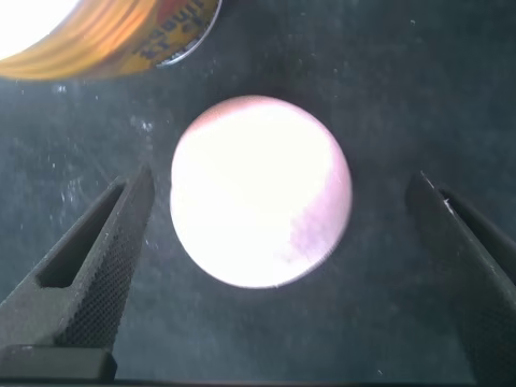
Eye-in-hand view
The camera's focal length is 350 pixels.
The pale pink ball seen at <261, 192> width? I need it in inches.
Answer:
2.3 in
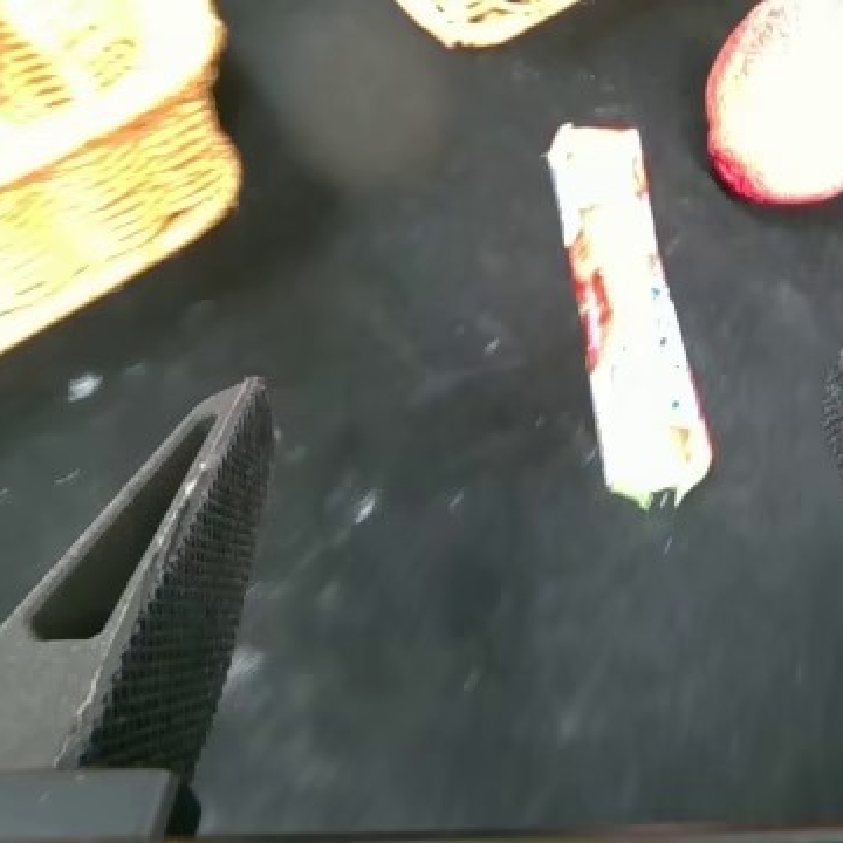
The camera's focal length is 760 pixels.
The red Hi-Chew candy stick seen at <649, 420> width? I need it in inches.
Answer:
1.2 in
